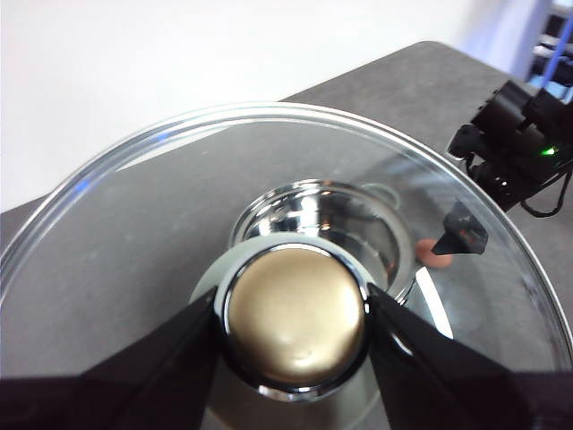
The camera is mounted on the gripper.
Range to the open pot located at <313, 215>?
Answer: Roughly 0.538 m.
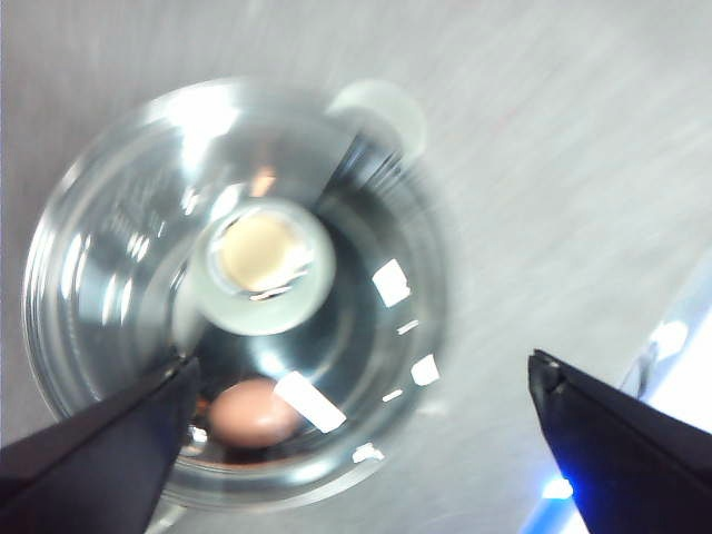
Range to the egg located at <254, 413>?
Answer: Roughly 0.322 m.
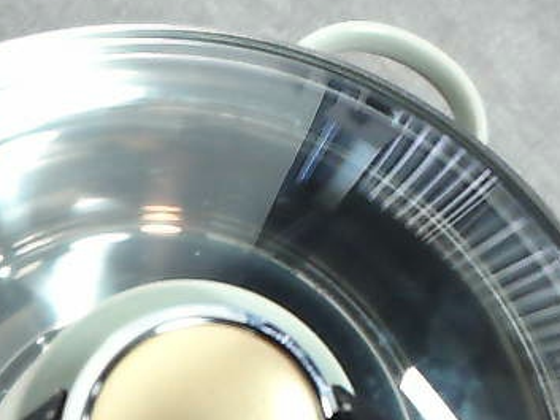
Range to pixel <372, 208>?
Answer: Roughly 0.211 m.
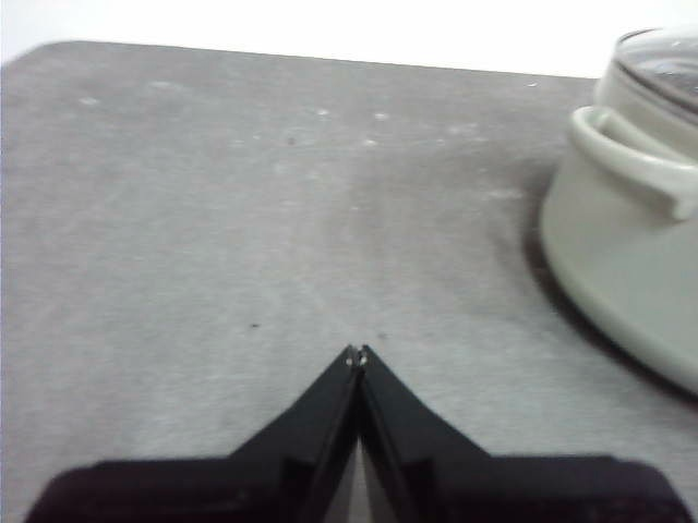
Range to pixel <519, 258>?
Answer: Roughly 0.351 m.
